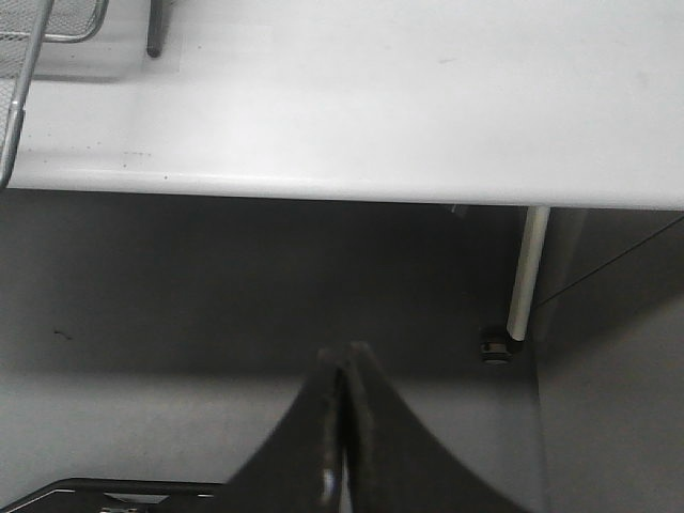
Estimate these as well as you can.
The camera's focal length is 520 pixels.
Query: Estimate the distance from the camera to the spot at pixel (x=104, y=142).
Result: Approximately 40.5 cm.
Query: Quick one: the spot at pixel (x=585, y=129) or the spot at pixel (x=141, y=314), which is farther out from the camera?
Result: The spot at pixel (x=141, y=314).
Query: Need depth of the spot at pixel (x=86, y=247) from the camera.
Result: Approximately 114.6 cm.
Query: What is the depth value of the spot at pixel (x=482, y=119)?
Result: Approximately 43.2 cm.
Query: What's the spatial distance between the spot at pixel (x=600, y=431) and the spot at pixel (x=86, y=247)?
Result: Approximately 102.9 cm.
